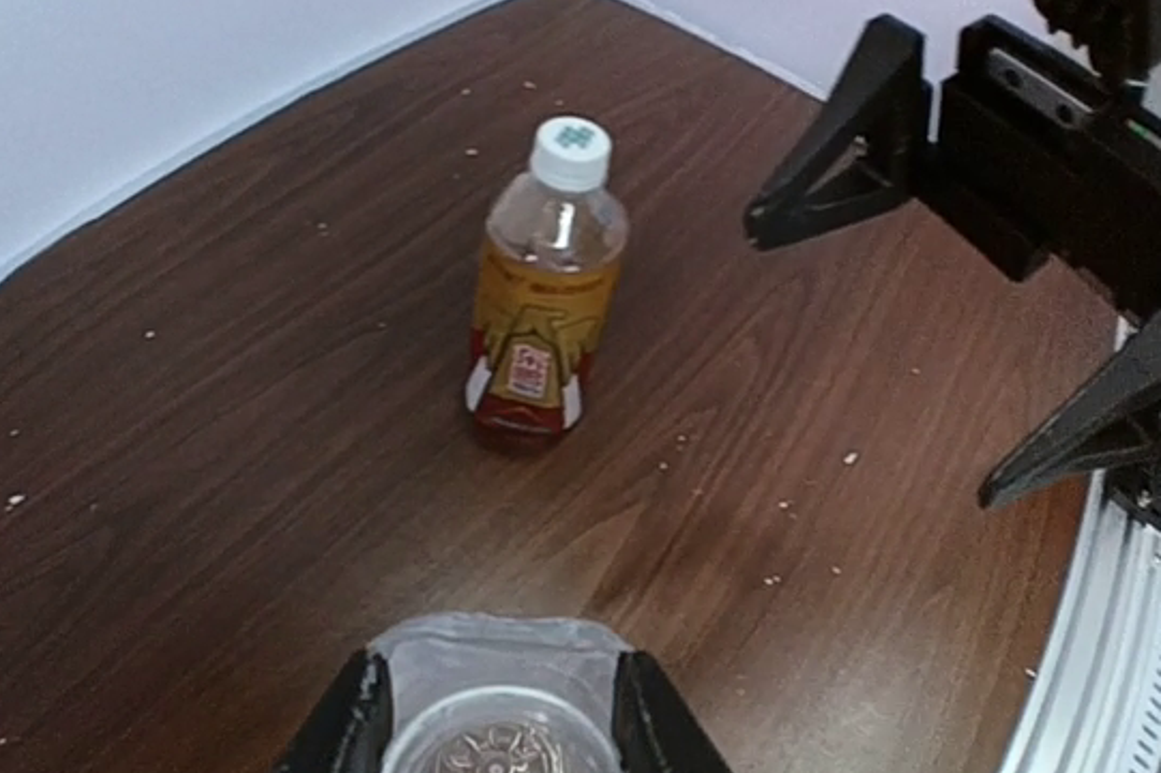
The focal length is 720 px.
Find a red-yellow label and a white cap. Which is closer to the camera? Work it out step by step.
Red-yellow label: pixel (539, 321), depth: about 32.5 cm
White cap: pixel (571, 149), depth: about 28.0 cm
Depths: 28.0 < 32.5
Closer: white cap
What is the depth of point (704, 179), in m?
0.562
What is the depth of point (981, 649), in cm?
32.7
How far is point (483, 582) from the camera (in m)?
0.351
